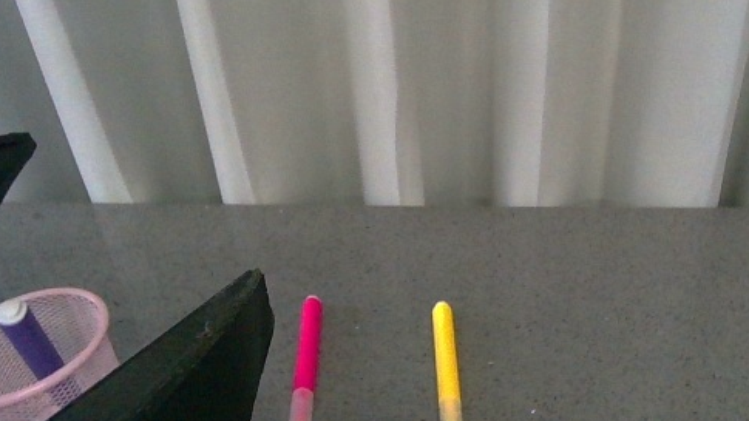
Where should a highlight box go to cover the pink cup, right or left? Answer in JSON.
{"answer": "left"}
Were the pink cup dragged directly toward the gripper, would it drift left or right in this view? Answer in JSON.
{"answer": "right"}
